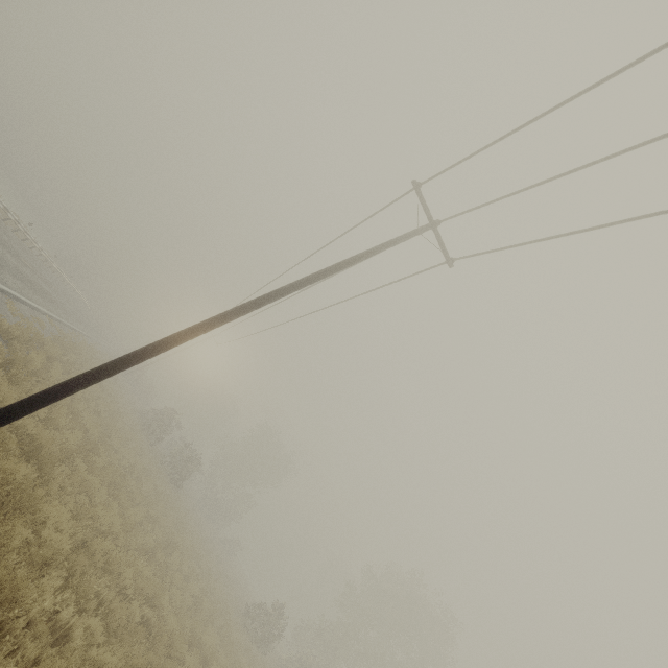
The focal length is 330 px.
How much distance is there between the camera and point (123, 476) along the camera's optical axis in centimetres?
1308

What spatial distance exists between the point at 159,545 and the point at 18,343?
8.45 metres

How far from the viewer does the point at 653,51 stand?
17.6ft

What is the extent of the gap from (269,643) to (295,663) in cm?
534

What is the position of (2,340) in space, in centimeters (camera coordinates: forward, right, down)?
(1015, -1007, 21)

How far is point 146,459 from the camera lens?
2225 centimetres

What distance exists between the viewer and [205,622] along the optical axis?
42.4 ft

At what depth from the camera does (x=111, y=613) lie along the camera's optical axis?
6570 mm

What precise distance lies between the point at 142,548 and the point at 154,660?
4339 mm

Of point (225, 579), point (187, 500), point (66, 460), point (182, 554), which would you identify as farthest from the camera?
point (187, 500)

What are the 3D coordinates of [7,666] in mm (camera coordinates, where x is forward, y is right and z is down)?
(4164, -4066, 4145)

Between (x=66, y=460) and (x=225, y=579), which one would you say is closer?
(x=66, y=460)

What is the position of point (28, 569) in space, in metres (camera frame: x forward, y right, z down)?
(5.32, -4.86, 3.75)

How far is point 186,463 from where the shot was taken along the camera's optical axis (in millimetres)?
28656

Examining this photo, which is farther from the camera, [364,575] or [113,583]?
[364,575]

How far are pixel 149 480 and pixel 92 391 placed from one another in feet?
18.7

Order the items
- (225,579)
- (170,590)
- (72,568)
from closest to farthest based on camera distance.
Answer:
(72,568), (170,590), (225,579)

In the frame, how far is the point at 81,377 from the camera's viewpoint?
5.93 meters

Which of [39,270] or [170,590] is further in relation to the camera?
[39,270]

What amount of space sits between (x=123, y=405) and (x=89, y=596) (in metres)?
23.8

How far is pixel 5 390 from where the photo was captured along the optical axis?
7.11m
